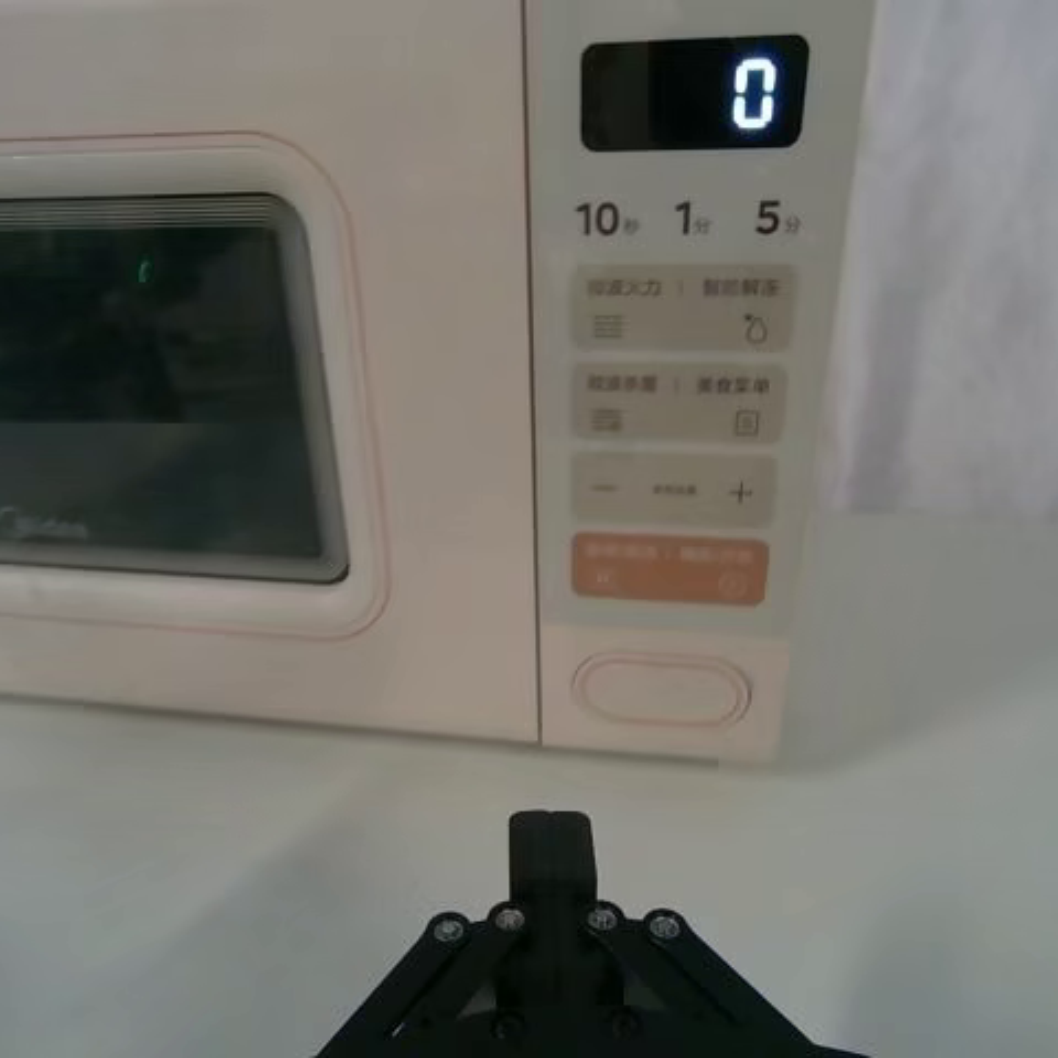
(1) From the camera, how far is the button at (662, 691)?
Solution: approximately 28.6 centimetres
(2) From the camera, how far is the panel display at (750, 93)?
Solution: approximately 20.3 centimetres
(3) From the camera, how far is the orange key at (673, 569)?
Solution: approximately 26.4 centimetres
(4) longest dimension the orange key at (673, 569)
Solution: approximately 5.9 centimetres
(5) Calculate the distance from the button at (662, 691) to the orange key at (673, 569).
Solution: approximately 4.6 centimetres
